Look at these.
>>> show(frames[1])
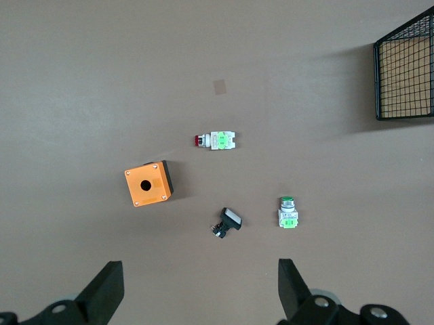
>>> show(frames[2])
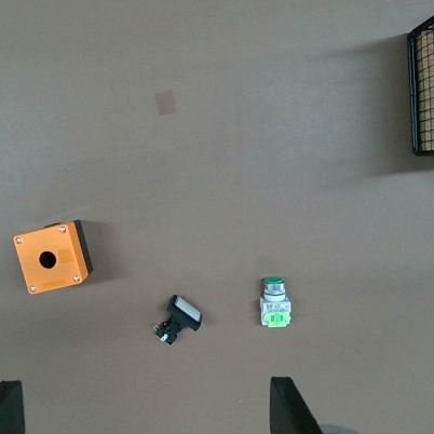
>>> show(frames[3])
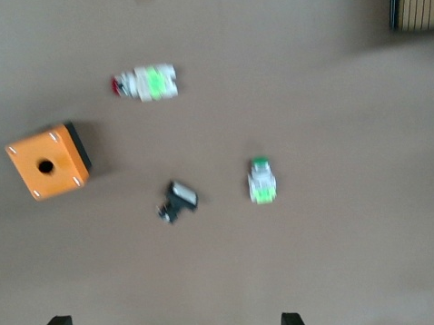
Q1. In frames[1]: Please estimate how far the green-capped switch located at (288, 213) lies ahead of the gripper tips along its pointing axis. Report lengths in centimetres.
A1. ~39 centimetres

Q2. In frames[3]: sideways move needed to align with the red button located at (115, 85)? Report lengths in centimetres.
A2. left by 10 centimetres

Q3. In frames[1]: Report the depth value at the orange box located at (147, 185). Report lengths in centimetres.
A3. ~53 centimetres

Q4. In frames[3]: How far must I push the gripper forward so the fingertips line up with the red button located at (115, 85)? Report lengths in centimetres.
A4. ~32 centimetres

